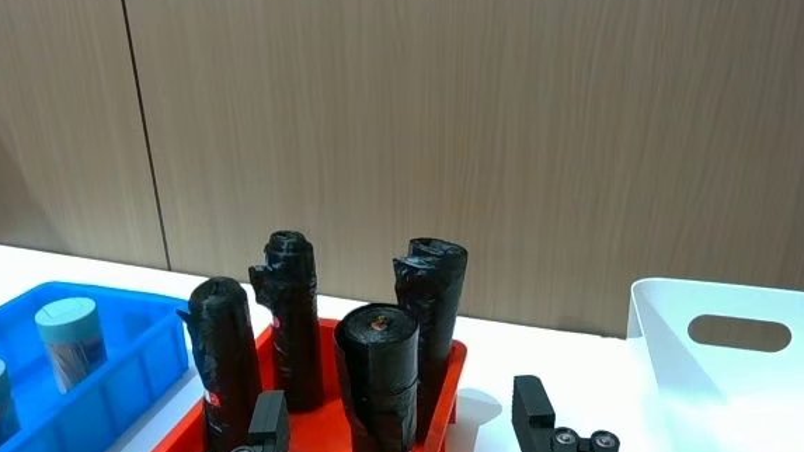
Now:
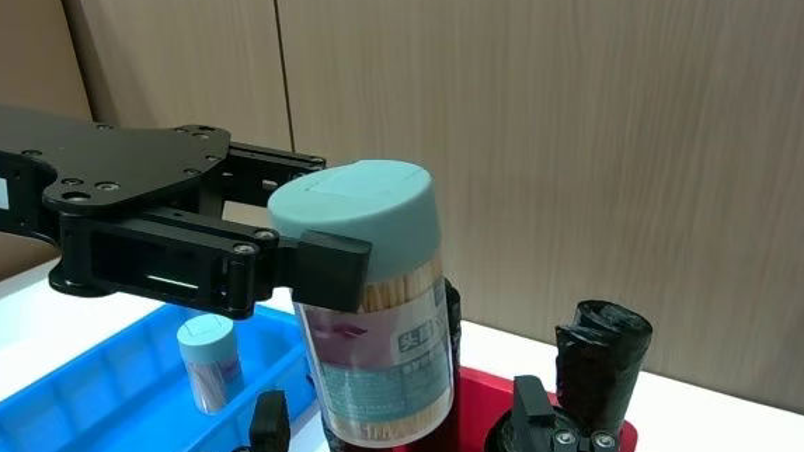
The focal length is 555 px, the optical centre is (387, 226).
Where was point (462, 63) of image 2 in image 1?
[307, 58]
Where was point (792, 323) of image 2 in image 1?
[580, 261]
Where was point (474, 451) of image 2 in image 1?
[337, 393]
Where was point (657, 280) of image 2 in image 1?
[481, 238]
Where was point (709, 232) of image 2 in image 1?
[515, 192]
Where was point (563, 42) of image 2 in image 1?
[391, 38]
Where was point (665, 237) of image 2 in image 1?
[484, 201]
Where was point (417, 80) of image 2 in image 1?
[267, 74]
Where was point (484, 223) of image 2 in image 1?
[335, 203]
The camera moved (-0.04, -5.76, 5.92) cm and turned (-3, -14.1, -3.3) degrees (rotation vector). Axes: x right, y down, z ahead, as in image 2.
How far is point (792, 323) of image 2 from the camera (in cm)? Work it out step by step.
Same point in image 1: (580, 261)
Lens distortion: small
Without the rotation = (580, 261) rotated by (3, 14.1, 3.3) degrees = (748, 251)
Disparity in y = 251 - 323 = -72 px
Pixels from centre = 251 - 226 = 25 px
Depth = (focal length · move down - pixels from centre · move ahead) / disparity = (555 · (-5.76) - 25 · 5.92) / (-72) = (-3196.8 - 148) / (-72) = -3344.8 / (-72) = 46.5 cm
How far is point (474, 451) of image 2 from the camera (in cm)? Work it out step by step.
Same point in image 1: (337, 393)
Lens distortion: small
Without the rotation = (337, 393) rotated by (3, 14.1, 3.3) degrees = (465, 363)
Disparity in y = 363 - 451 = -88 px
Pixels from centre = 363 - 226 = 137 px
Depth = (focal length · move down - pixels from centre · move ahead) / disparity = (555 · (-5.76) - 137 · 5.92) / (-88) = (-3196.8 - 811.04) / (-88) = -4007.84 / (-88) = 45.5 cm
